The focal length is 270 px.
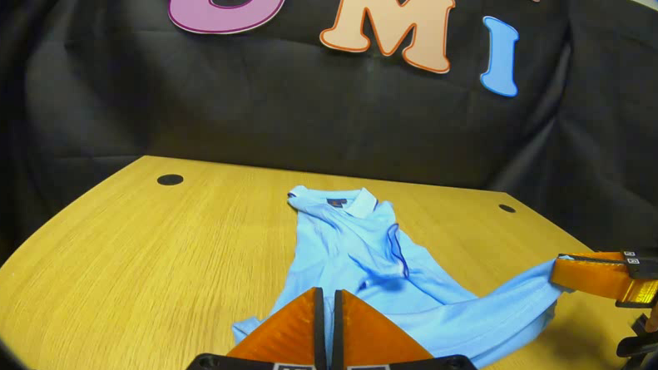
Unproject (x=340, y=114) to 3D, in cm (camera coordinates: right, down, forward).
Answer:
(2.5, -17.8, 56.9)

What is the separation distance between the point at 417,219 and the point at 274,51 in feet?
1.578

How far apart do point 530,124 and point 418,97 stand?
0.415 metres

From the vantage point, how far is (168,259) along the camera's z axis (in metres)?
0.256

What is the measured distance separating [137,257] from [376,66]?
592mm

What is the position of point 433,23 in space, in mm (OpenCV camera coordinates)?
(252, -446, 497)

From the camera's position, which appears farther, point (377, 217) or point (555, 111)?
point (555, 111)

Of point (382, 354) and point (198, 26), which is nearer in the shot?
point (382, 354)

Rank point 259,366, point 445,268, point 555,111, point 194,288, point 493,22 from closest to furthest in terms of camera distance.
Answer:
1. point 259,366
2. point 194,288
3. point 445,268
4. point 493,22
5. point 555,111

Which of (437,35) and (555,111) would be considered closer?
(437,35)

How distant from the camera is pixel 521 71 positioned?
1.826 feet

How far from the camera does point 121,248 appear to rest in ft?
0.805

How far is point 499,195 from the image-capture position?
690 millimetres

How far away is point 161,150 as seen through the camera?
544mm

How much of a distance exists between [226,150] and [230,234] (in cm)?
30.8

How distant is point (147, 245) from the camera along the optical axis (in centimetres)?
26.6

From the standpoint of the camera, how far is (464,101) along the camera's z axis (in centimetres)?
58.6

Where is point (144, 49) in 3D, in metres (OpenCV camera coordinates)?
(-0.419, -0.347, 0.416)

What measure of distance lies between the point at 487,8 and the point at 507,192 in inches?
26.09

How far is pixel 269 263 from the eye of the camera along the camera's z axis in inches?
11.46

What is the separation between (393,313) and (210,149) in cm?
52.9

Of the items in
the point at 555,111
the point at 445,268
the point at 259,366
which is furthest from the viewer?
the point at 555,111

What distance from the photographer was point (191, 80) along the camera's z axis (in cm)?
48.3
